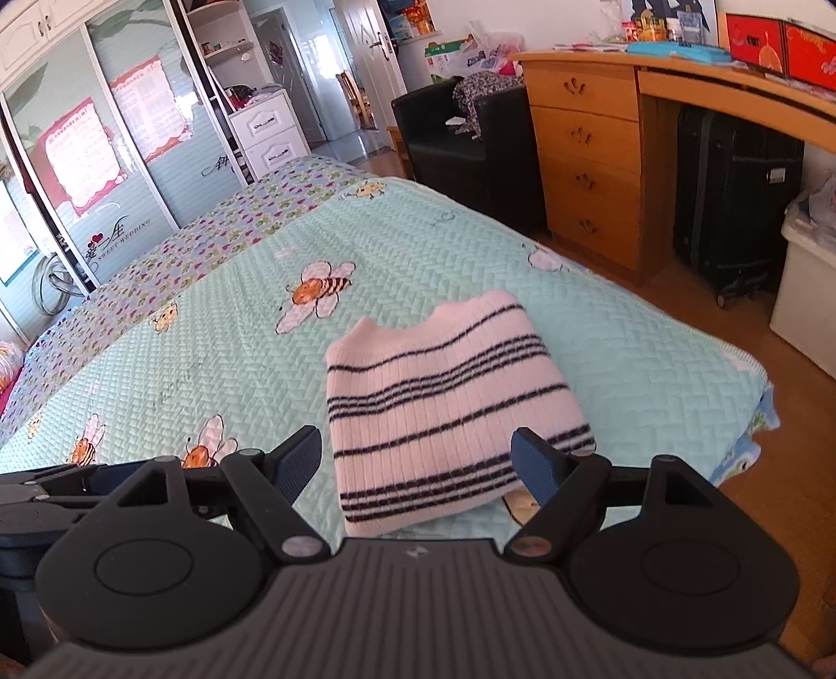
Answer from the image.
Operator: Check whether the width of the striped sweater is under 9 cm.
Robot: no
